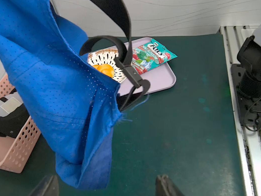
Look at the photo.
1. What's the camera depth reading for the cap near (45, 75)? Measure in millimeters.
148
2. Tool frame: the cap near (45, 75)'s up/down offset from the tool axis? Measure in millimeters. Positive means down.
-32
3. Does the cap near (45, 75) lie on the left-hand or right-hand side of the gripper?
left
